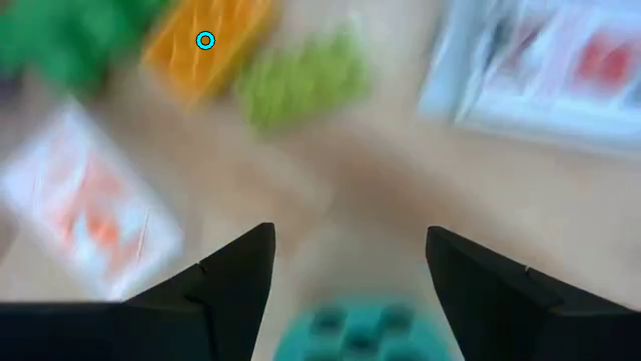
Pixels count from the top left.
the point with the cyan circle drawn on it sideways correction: left: 6 centimetres
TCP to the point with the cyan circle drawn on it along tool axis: 7 centimetres
